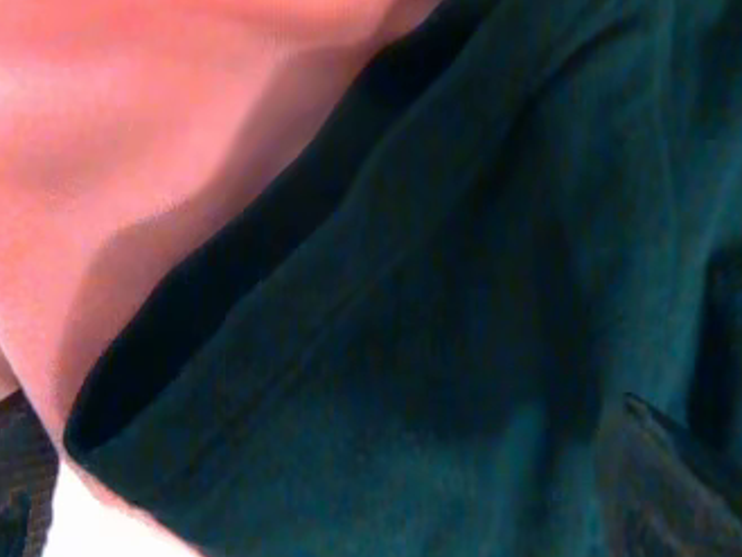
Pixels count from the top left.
In my own camera frame, to point at the black cloth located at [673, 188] I have to go up.
Counting only the direction the gripper points, the black cloth is ahead of the jaw tips by 26 mm.
With the gripper as reference, the black cloth sits to the right.
